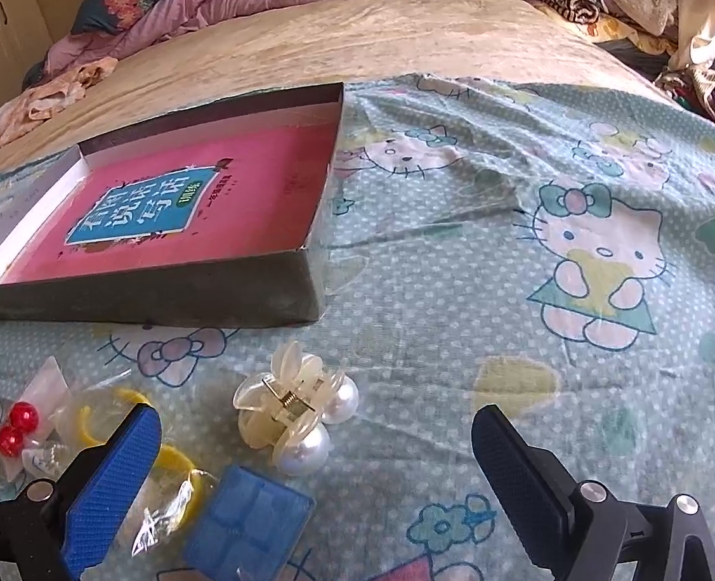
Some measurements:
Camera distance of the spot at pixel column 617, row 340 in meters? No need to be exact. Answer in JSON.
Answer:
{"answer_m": 0.15}
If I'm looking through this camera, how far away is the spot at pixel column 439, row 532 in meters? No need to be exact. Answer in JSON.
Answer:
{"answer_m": 0.11}
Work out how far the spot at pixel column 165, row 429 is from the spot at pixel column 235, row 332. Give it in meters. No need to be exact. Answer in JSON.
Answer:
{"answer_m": 0.06}
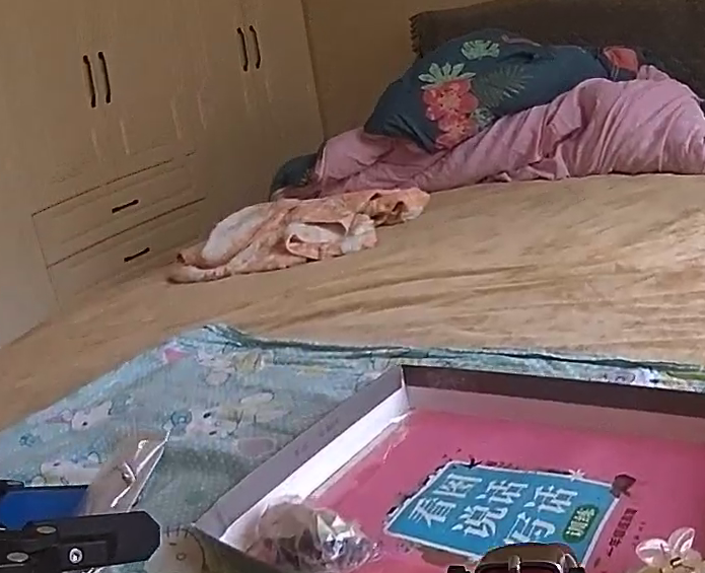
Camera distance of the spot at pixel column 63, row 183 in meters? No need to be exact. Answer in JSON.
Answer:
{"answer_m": 2.20}
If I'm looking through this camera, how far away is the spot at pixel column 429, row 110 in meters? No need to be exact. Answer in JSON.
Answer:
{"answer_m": 1.49}
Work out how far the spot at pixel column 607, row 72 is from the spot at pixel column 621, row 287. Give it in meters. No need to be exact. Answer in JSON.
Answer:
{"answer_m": 1.24}
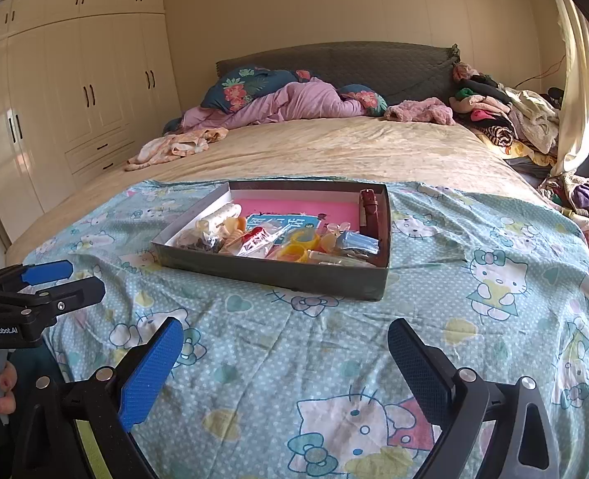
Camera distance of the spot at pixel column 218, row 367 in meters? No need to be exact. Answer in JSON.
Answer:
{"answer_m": 0.20}
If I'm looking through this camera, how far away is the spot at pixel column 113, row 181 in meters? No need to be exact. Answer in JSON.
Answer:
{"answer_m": 0.87}
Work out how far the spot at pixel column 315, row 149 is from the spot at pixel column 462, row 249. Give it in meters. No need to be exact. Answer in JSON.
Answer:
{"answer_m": 0.59}
